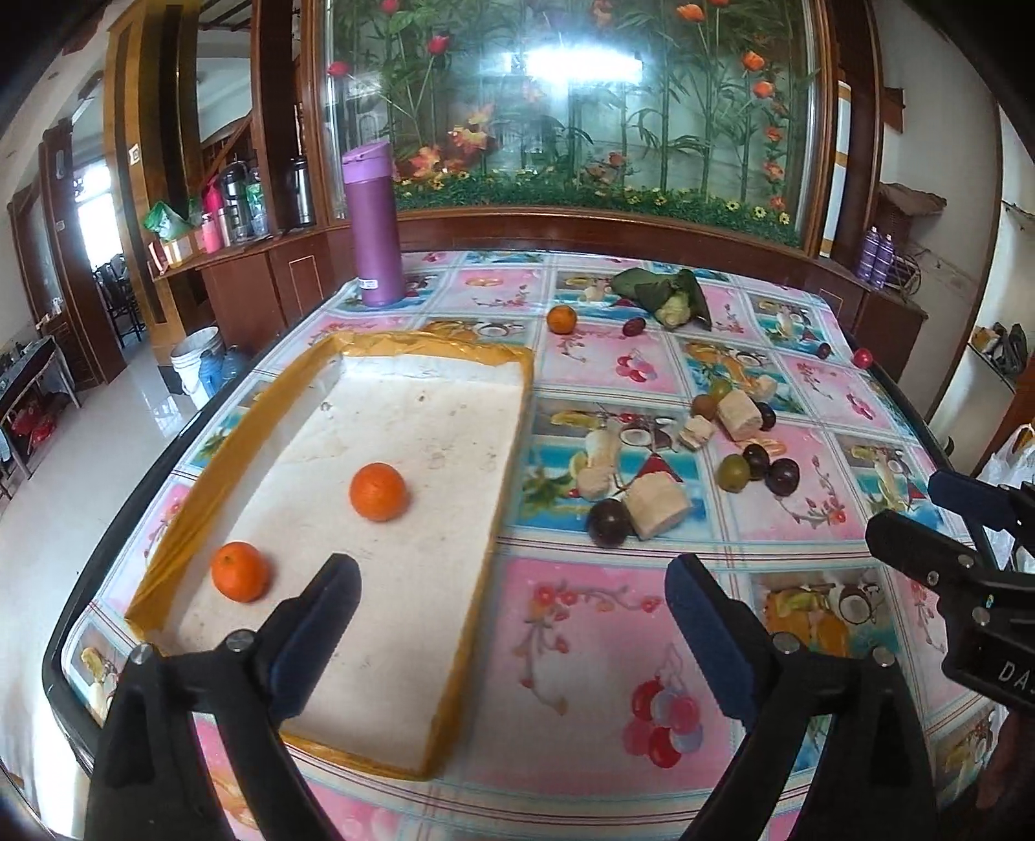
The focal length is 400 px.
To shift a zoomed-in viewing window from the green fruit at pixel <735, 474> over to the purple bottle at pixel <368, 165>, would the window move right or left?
Left

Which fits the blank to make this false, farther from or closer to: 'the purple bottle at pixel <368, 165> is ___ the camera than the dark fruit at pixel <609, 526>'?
Closer to

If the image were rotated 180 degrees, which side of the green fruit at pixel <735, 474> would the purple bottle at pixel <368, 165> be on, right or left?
Right

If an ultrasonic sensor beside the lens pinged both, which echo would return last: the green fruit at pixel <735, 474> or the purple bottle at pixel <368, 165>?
The purple bottle

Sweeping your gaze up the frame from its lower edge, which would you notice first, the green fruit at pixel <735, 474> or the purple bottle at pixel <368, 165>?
The green fruit

